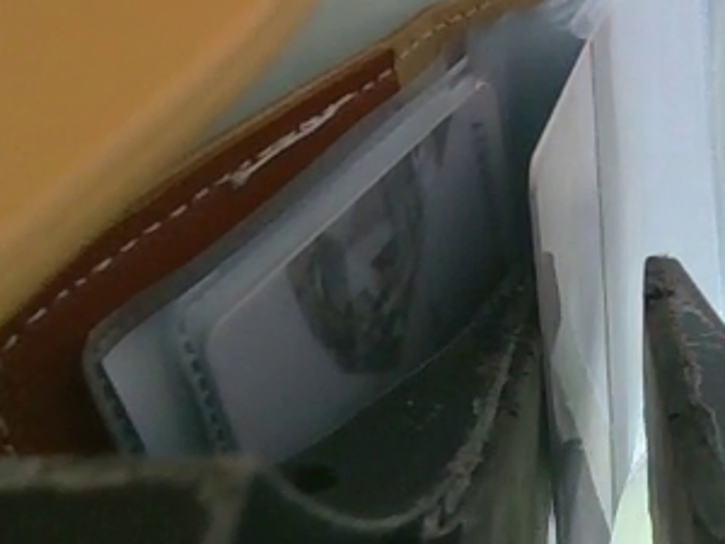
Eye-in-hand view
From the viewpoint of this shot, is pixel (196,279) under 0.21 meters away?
yes
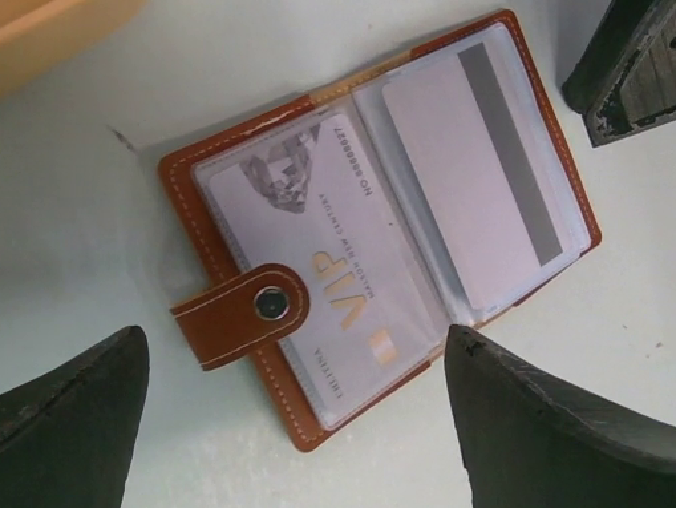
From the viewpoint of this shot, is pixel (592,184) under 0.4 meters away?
yes
